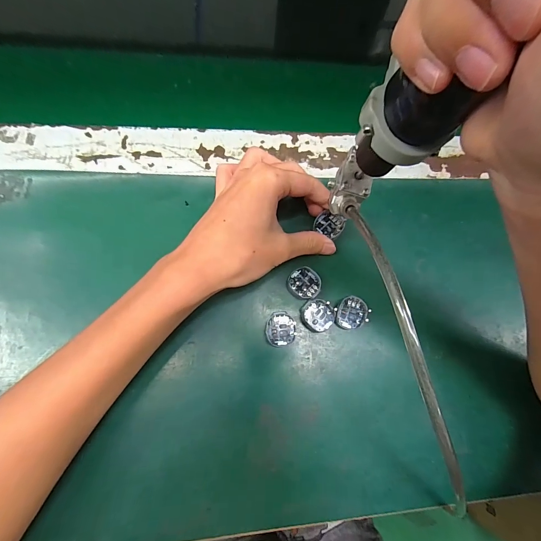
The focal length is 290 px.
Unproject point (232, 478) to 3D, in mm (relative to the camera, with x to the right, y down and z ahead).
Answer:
(-29, 162, 217)

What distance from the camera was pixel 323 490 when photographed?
21.7 cm

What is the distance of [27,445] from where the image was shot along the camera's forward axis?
0.161 m

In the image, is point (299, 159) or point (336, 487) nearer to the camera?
point (336, 487)

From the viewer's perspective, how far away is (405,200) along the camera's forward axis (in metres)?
0.284

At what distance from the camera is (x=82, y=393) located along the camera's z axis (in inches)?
6.84

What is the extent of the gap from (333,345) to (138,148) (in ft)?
0.810

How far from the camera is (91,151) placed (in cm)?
27.8

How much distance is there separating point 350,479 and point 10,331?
291mm

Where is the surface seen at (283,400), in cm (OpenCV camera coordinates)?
(1.1, 10.8, 23.4)

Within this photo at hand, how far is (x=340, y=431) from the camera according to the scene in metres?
0.231

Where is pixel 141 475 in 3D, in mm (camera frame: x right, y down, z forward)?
(-98, 157, 217)

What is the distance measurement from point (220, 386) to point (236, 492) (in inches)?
3.15

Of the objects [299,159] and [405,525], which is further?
[405,525]

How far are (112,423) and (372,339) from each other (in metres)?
0.220

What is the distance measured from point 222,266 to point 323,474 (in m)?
0.182

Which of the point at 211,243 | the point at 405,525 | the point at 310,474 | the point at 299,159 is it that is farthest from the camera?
the point at 405,525

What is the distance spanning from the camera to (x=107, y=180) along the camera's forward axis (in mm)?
262

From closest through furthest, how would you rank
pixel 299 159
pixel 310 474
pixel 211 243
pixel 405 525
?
pixel 211 243, pixel 310 474, pixel 299 159, pixel 405 525

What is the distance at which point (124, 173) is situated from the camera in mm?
271

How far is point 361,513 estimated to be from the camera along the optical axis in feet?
0.706

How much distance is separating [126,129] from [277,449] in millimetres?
307

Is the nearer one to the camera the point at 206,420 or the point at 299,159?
the point at 206,420
